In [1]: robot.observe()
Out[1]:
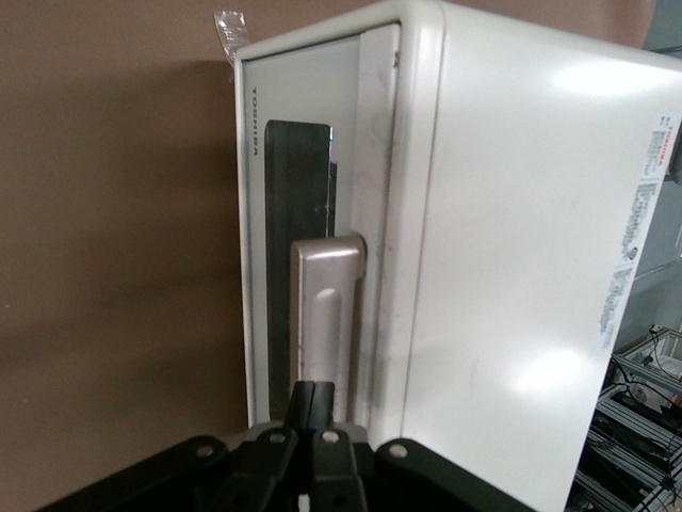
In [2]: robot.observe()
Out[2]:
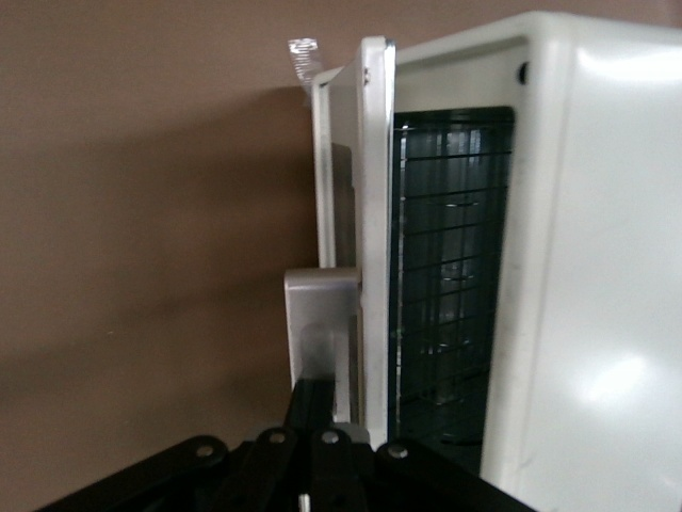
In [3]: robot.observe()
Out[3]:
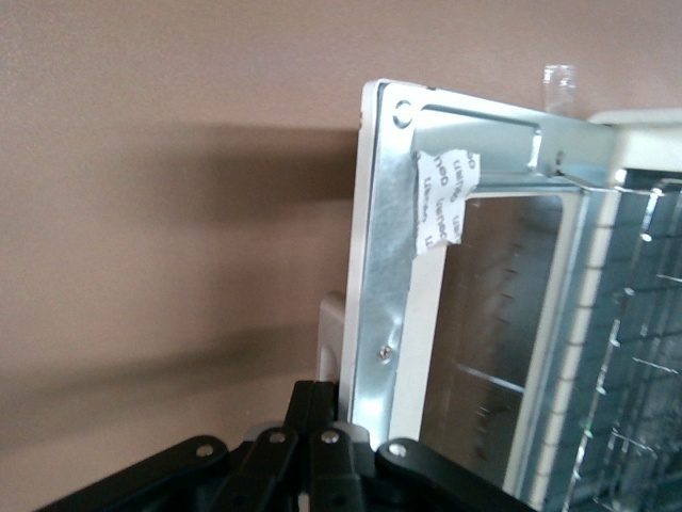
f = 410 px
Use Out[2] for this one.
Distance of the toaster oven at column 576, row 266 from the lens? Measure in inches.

Looks like 6.1 inches.

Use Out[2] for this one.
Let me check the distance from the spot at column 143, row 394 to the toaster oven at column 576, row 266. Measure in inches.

About 11.5 inches apart.

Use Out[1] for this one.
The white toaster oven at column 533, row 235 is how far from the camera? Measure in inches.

It's 7.3 inches away.

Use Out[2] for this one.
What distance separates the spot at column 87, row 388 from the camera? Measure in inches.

Roughly 11.0 inches from the viewpoint.

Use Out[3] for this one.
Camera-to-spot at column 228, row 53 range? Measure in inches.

It's 6.7 inches away.

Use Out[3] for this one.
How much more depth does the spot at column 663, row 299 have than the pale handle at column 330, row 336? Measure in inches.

That's about 3.3 inches.

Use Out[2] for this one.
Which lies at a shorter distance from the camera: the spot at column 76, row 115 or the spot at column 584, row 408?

The nearer one is the spot at column 584, row 408.

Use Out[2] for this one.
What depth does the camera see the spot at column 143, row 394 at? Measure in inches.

About 11.7 inches.

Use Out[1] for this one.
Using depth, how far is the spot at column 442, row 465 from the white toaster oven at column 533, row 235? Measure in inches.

Around 4.8 inches, point to point.

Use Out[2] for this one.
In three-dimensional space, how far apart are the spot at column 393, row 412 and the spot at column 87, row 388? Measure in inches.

Looks like 9.6 inches.

